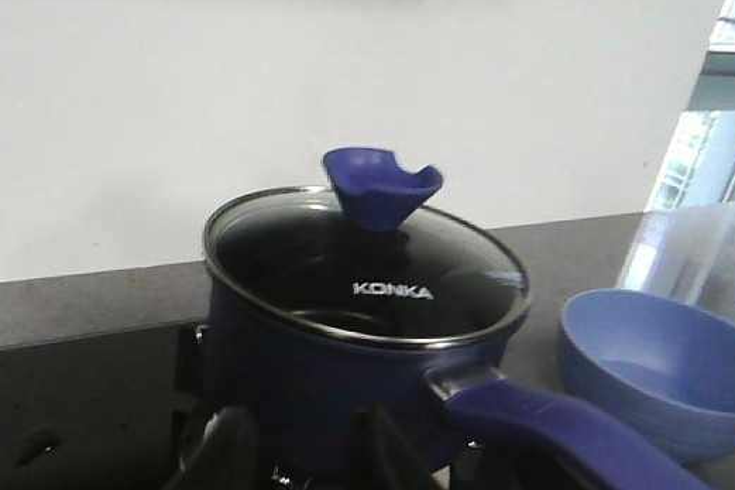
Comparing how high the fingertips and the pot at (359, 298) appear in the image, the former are lower.
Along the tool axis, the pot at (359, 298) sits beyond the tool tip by 18 centimeters.
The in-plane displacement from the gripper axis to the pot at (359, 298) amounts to 3 centimeters to the right and 5 centimeters down.
